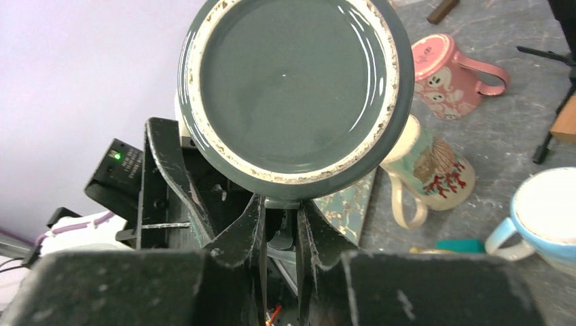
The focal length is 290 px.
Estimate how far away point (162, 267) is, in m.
0.033
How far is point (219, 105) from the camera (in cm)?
10.3
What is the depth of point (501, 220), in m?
0.364
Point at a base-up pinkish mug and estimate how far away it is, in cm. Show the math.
Position in the image: (450, 88)
Opposite edges: (432, 110), (465, 56)
Apparent size = √((465 − 432)² + (110 − 56)²) = 63 px
Actual size ≈ 9.4 cm
Depth = focal length × actual size ÷ apparent size = 290 × 9.4 ÷ 63 = 43.3 cm
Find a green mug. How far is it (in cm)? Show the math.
Position in the image: (297, 73)
Opposite edges: (178, 104), (410, 104)
Apparent size = 410 − 178 = 232 px
Actual size ≈ 7.9 cm
Depth = focal length × actual size ÷ apparent size = 290 × 7.9 ÷ 232 = 9.9 cm
